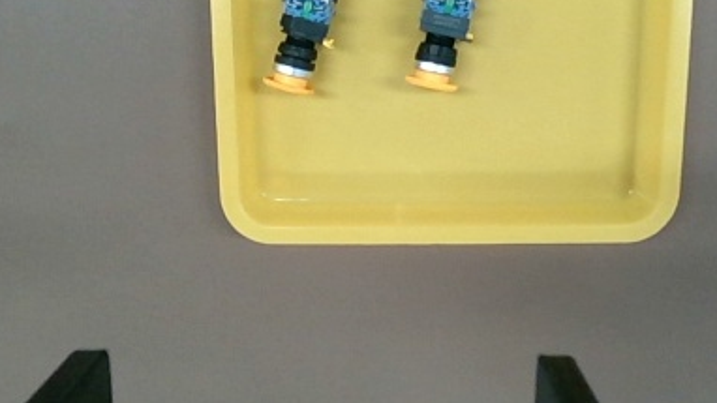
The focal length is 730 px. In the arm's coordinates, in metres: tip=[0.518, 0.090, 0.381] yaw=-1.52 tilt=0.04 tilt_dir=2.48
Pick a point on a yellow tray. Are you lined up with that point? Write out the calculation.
Yellow tray: at (556, 145)
Where the gripper would land: (375, 112)
Error right in the image ≈ 0.137 m
Error up in the image ≈ -0.027 m
Image right, in the arm's axes = (cos(yaw), sin(yaw)) = (cos(-1.52), sin(-1.52)) = (0.051, -0.999)
Image up, in the arm's axes = (-sin(yaw), cos(yaw)) = (0.999, 0.051)
Move = error right × image right + error up × image up = 0.137 × (0.051, -0.999) + (-0.027) × (0.999, 0.051) = (-0.020, -0.138) m
New position = tip + move = (0.518, 0.090) + (-0.020, -0.138) = (0.498, -0.048) m
Length of the move = √((-0.020)² + (-0.138)²) = 0.139 m
Lined up (within 0.02 m)? 0.139 ≥ 0.02, so no
